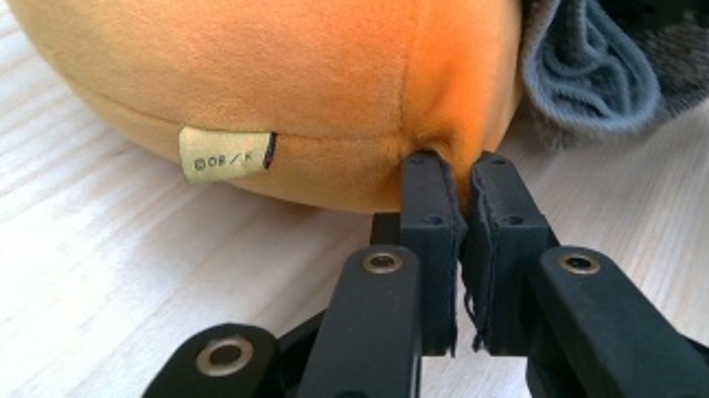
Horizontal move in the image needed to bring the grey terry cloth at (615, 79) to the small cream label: left.
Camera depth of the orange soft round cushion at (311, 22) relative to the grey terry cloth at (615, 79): closer.
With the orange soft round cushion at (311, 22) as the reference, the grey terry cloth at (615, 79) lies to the right in the picture.
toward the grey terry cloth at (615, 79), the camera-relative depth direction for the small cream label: farther
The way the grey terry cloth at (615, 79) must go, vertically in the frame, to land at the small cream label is down.
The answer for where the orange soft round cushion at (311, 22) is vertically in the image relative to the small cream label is up.
